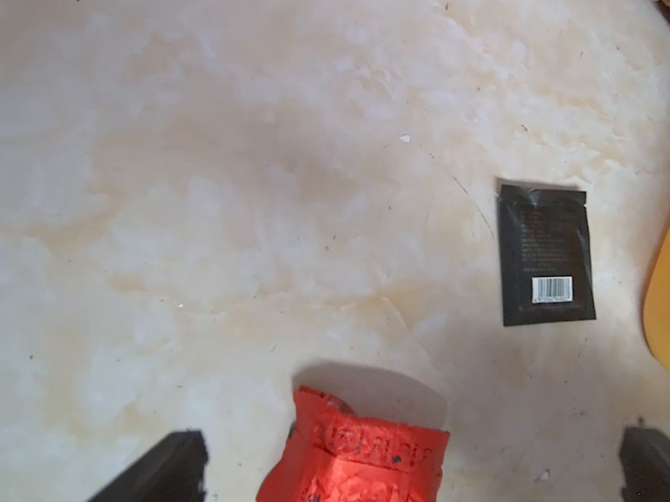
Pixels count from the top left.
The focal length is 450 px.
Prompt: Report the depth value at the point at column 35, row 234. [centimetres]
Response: 22.4 cm

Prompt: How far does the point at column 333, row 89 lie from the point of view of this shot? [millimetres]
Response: 269 mm

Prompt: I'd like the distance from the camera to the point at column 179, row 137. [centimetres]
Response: 24.3 cm

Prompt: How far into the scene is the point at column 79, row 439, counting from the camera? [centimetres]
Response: 22.3 cm

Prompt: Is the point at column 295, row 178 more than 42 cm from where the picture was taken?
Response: no

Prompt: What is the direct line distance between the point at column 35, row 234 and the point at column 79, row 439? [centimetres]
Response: 8.6 cm

